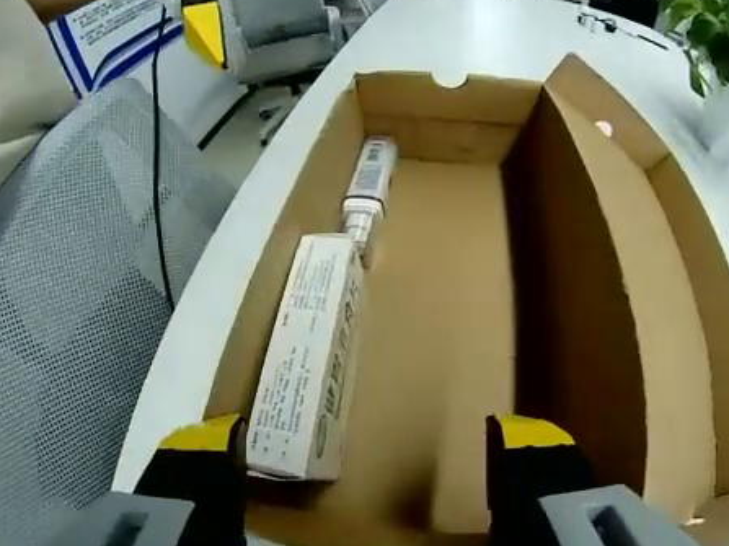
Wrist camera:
Is the point at (108,292) less than 0.1 m away from where the picture was taken?
No.
What's the camera depth reading for the box at (462,259)?
0.231 m.
depth of the point at (372,385) relative to the point at (441,470), how much more
0.033 m.
